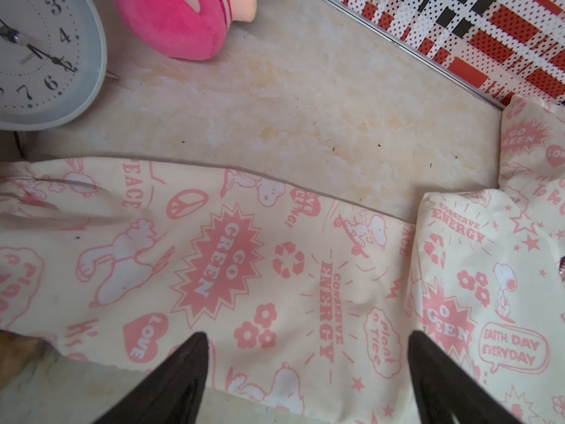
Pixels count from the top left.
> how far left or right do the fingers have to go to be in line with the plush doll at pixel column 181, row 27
Looks like 0.104 m to the left.
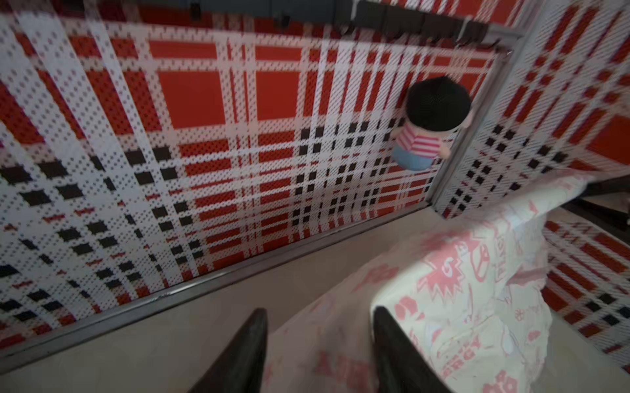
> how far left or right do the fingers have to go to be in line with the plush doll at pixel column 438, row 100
Looks like 0.217 m to the right.
